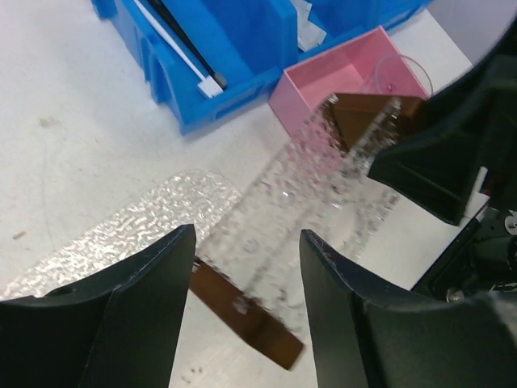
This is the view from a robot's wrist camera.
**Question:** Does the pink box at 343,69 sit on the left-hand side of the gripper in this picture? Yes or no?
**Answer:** no

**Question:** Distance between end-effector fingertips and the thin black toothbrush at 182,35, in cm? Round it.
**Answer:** roughly 36 centimeters

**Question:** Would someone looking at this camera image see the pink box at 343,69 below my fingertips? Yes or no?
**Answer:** no

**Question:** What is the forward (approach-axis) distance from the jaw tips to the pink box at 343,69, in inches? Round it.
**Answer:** roughly 15 inches

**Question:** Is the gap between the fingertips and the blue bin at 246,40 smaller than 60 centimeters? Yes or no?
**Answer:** yes

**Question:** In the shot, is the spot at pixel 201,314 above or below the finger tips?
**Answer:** below

